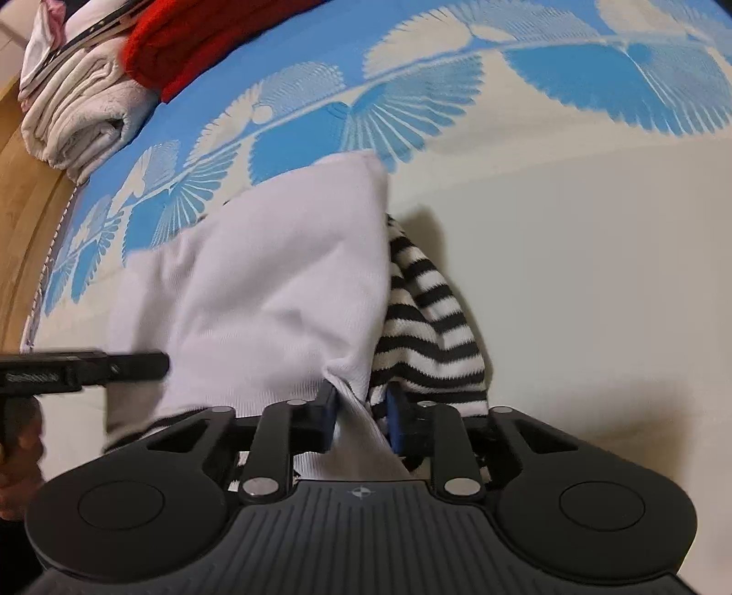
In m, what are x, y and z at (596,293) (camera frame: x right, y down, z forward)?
(0.135, -0.009, 0.166)

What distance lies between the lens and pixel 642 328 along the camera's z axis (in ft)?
0.481

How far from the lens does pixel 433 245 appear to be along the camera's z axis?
0.223 metres

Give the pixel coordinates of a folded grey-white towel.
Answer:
(77,119)

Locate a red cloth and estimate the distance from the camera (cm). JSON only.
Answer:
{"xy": [192, 41], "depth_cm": 54.1}

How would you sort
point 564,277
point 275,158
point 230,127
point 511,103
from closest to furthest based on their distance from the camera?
point 564,277
point 511,103
point 275,158
point 230,127

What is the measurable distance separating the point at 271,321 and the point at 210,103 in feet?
1.897

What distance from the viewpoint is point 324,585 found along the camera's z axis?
0.113 feet

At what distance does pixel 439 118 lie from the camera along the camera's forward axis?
25.9cm

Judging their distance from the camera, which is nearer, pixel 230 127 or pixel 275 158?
pixel 275 158

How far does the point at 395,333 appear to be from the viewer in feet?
0.511

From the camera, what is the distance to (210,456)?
0.206 ft

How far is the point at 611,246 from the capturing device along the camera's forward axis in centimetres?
16.8

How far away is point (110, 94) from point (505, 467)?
3.590 ft

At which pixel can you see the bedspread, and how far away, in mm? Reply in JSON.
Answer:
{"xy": [571, 274], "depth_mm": 176}

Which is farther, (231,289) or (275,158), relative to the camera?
(275,158)

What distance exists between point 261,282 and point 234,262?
20 millimetres

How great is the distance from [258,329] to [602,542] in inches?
6.44

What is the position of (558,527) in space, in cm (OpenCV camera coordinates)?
(3.2, 3.6, 4.0)

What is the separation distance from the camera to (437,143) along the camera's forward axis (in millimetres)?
251
